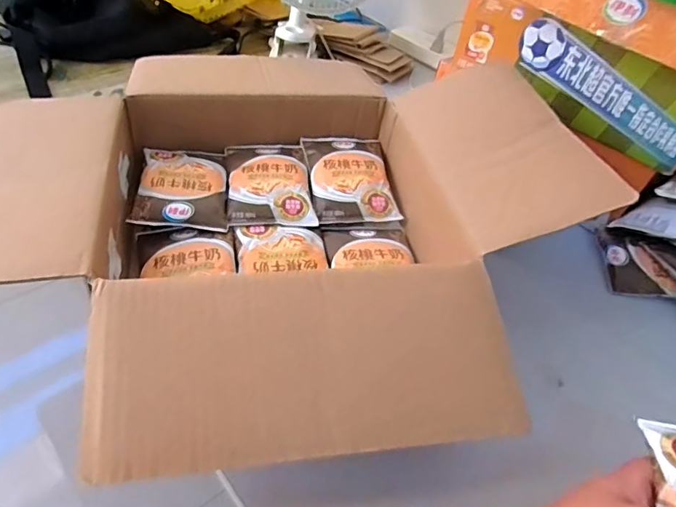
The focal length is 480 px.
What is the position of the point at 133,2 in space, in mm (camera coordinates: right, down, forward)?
(-353, -433, 800)

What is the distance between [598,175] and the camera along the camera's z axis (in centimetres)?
42.0

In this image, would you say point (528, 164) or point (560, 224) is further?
point (528, 164)

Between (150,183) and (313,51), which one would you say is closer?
(150,183)

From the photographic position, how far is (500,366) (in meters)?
0.369

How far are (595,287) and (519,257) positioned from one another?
89 mm

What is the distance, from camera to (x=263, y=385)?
0.324 m

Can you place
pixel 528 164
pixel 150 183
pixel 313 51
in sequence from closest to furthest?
pixel 528 164 < pixel 150 183 < pixel 313 51

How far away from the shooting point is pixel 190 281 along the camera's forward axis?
0.347 m

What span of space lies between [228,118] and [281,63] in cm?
12.4

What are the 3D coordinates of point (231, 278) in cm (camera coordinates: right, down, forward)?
(-7.9, 1.9, 35.2)

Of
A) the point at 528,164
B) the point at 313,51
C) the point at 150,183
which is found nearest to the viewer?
the point at 528,164

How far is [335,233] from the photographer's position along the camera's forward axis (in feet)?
1.735

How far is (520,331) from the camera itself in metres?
0.504

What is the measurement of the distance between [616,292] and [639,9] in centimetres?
29.0

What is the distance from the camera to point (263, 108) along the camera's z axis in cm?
55.5

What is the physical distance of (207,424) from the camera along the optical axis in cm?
30.4

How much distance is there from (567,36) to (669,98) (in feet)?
0.415

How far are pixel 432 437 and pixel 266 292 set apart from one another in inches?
5.95

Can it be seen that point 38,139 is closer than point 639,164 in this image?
Yes

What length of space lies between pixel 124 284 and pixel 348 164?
0.314 metres

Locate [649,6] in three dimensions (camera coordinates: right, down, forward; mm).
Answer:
(283, -227, 471)

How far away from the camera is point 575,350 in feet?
1.649
